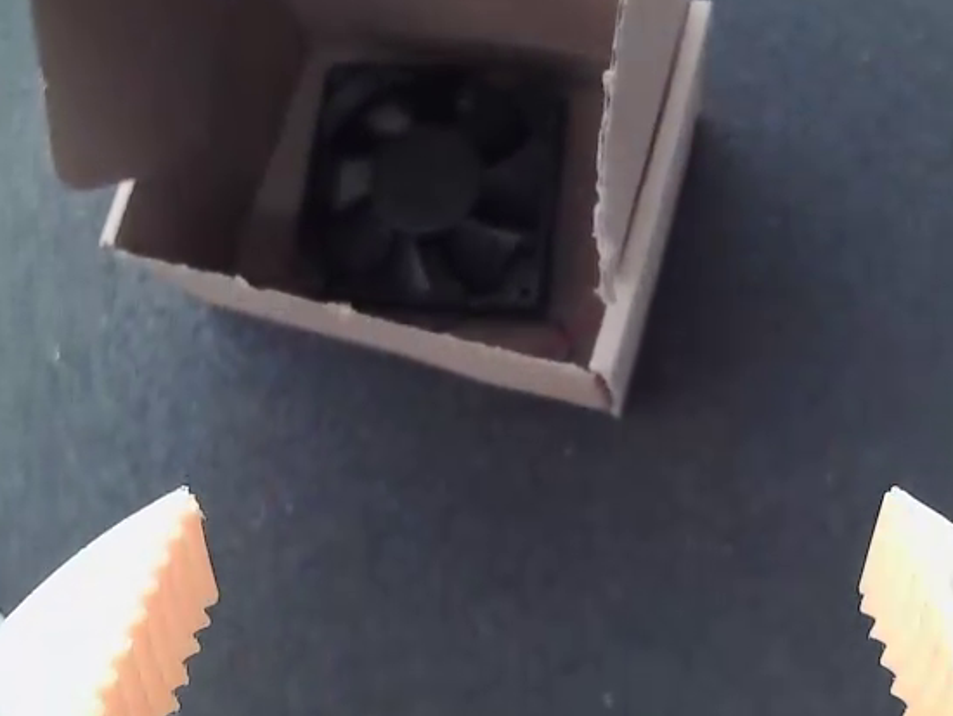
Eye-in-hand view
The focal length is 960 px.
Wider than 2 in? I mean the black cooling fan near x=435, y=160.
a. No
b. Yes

b

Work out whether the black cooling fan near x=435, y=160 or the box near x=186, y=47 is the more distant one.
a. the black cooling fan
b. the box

a

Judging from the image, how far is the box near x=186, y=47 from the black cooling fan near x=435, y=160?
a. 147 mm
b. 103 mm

b

